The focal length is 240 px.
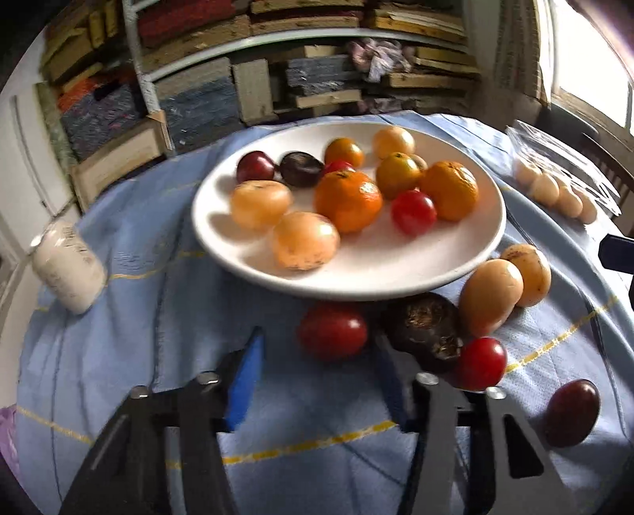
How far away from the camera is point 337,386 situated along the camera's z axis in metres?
0.11

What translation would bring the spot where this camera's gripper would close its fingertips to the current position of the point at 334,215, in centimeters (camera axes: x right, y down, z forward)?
(1.1, -6.9, 2.1)

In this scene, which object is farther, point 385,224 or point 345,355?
point 385,224

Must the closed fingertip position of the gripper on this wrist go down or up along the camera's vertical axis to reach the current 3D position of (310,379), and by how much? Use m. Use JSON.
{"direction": "down", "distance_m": 0.022}

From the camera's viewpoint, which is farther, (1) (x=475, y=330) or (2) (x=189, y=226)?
(2) (x=189, y=226)

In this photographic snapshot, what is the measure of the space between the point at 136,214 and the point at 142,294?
0.17 meters

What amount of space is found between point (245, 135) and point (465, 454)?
489 millimetres

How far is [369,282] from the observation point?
13.9 centimetres

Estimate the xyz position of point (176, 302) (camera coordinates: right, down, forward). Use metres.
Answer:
(-0.105, 0.024, 0.158)

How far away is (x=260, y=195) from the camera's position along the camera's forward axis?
16.3 centimetres

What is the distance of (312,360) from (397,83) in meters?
1.36

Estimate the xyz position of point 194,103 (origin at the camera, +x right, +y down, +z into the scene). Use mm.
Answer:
(-616, -830, 890)

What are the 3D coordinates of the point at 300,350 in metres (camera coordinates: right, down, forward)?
(-0.010, 0.044, 0.129)

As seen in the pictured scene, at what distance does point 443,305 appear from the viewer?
0.11 meters

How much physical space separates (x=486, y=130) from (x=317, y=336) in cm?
55.4

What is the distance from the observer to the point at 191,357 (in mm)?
129

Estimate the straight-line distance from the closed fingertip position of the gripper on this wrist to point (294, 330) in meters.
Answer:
0.01

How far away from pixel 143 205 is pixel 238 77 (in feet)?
3.48

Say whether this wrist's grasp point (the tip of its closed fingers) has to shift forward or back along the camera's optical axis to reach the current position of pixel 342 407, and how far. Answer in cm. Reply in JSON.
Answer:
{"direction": "back", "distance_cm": 2.4}

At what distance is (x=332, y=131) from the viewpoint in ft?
0.88

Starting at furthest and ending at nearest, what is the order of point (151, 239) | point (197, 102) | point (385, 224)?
1. point (197, 102)
2. point (151, 239)
3. point (385, 224)

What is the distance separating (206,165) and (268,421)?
35.3 cm

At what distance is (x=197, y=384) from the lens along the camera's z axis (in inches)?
2.72

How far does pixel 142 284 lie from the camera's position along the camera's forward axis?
0.570ft

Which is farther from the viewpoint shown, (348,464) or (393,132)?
(393,132)

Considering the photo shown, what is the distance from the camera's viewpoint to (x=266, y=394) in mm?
114

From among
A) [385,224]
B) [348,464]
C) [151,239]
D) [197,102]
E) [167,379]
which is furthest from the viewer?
[197,102]
